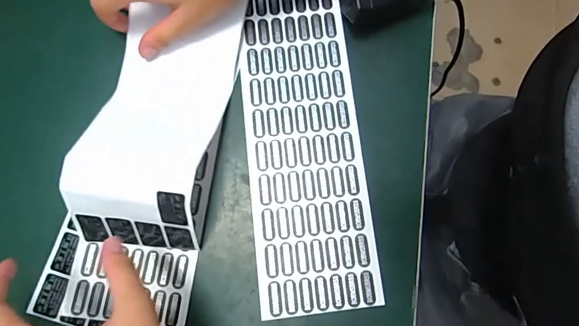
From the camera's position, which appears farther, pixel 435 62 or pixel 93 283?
pixel 435 62

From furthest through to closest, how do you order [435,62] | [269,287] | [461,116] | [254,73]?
[435,62] → [461,116] → [254,73] → [269,287]

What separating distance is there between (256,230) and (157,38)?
16.8 centimetres

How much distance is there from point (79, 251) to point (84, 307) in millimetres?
41

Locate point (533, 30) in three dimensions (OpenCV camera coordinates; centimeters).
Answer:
(73.7, -40.1, 111.4)

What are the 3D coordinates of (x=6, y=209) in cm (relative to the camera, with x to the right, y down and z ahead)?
(-22.3, 3.7, 31.4)

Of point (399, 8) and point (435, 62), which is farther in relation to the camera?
point (435, 62)

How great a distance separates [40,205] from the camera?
0.315 meters

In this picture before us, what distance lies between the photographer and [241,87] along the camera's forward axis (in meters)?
0.317

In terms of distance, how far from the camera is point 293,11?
1.085ft

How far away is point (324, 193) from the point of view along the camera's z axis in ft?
0.981

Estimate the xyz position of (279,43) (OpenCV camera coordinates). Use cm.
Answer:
(-0.8, -10.2, 32.5)

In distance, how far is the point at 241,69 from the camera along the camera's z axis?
1.049 ft

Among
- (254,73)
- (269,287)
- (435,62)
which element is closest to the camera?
(269,287)

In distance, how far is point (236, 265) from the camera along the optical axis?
294 mm

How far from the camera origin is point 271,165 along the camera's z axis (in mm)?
304

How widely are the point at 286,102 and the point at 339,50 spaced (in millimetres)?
65

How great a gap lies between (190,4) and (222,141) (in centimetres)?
10.4

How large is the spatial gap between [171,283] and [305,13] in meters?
0.244

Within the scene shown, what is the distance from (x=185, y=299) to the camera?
0.946 feet

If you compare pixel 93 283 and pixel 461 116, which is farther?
pixel 461 116

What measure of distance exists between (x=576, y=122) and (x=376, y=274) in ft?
0.538

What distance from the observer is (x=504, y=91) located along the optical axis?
113.9 centimetres
